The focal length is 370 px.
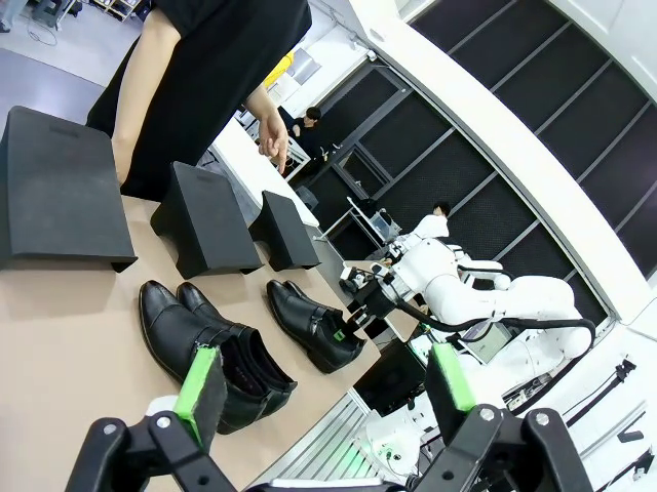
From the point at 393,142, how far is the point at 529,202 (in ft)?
6.212

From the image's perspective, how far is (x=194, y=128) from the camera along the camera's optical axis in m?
0.803

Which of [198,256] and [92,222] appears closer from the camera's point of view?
[92,222]

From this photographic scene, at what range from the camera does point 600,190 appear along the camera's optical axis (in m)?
3.421

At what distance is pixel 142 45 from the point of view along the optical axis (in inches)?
22.82

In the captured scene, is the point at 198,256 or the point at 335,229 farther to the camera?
the point at 335,229

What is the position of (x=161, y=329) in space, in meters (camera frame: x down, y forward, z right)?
(0.113, 0.497, -0.242)

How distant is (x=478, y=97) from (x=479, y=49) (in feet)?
2.231

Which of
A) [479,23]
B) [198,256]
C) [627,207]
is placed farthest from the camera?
[479,23]

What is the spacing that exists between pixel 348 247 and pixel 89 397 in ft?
15.052

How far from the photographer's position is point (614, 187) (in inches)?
131.43

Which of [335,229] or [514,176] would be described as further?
[335,229]

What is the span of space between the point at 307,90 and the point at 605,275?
4435mm

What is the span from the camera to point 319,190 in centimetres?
504.9

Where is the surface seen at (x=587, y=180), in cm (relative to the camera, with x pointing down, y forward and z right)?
(-81.0, 348.3, 297.1)

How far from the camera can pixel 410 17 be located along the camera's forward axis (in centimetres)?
424.2

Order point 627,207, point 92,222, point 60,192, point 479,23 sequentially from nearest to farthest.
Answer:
point 60,192
point 92,222
point 627,207
point 479,23

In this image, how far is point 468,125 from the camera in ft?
13.367

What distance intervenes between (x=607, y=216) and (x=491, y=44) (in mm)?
2530

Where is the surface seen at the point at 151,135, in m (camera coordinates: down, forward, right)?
(-0.267, 0.763, -0.406)

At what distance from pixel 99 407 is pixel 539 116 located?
4676 millimetres

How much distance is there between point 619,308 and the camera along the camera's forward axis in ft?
10.624

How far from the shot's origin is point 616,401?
2312mm
